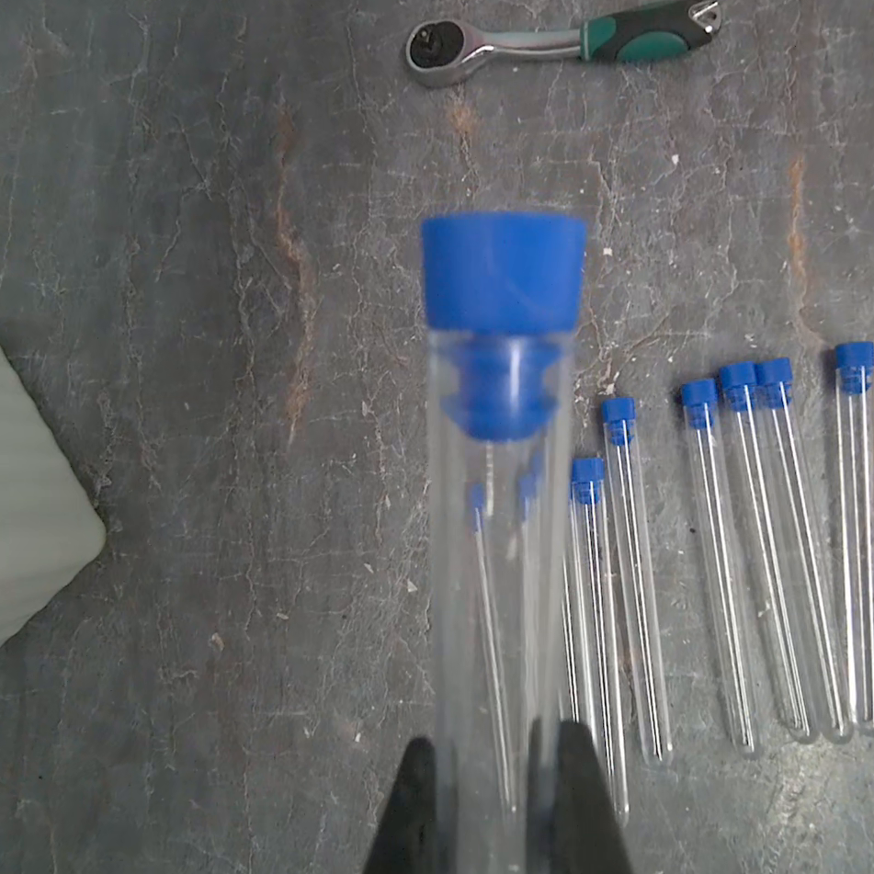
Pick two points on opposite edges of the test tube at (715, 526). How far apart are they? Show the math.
True size ≈ 15.9 cm
Opposite edges: (697, 381), (743, 748)
Apparent size = sqrt((743 - 697)^2 + (748 - 381)^2) = 370 px
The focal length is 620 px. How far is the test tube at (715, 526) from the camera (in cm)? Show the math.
Distance = focal length * true size / apparent size = 620 * 15.9 / 370 = 26.6 cm
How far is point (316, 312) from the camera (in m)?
0.33
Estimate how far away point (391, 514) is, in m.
0.32
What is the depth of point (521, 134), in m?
0.32
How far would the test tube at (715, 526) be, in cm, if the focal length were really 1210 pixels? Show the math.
Distance = focal length * true size / apparent size = 1210 * 15.9 / 370 = 52.0 cm
